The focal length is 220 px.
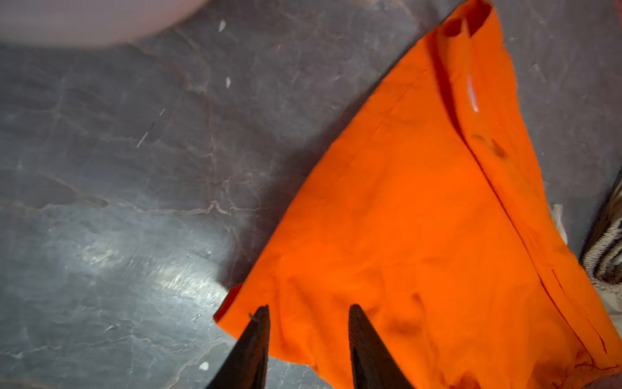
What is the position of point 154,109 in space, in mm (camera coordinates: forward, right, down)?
(124, -88, -44)

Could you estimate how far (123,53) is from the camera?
115 millimetres

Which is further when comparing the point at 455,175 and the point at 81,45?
the point at 455,175

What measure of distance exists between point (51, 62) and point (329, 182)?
0.161 metres

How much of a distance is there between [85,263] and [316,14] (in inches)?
7.93

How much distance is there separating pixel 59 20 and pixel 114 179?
0.240 feet

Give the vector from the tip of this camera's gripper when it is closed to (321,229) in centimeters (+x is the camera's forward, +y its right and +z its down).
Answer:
(6.9, 1.0, -2.5)

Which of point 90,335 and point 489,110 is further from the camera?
point 489,110

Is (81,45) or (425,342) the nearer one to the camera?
(81,45)

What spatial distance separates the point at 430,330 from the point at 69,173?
11.71 inches

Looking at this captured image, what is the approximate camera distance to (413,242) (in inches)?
7.63

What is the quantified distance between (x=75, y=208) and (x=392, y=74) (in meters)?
0.223

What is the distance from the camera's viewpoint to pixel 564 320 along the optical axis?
0.305m

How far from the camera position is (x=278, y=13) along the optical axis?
0.140 meters

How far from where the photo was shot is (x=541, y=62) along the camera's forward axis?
0.246 m

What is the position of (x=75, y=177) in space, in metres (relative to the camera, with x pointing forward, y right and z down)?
(0.116, -0.124, -0.008)

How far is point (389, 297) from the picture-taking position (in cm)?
19.0

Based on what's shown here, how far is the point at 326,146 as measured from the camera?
166mm

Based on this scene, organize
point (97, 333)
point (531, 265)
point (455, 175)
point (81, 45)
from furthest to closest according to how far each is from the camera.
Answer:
point (531, 265) → point (455, 175) → point (97, 333) → point (81, 45)

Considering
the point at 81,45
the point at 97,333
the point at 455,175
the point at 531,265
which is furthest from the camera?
the point at 531,265

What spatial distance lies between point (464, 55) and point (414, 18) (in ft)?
0.161

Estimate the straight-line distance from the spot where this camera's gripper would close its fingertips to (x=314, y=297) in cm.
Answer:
7.6

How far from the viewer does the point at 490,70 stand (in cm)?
20.4

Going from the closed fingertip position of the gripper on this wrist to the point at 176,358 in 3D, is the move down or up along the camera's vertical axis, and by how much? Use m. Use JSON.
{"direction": "down", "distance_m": 0.054}

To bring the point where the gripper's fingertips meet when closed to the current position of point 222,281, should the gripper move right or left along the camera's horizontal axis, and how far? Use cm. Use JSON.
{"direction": "left", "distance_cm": 5.9}

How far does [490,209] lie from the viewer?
227 mm

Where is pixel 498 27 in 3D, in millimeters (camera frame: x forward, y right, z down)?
(197, 171, -140)
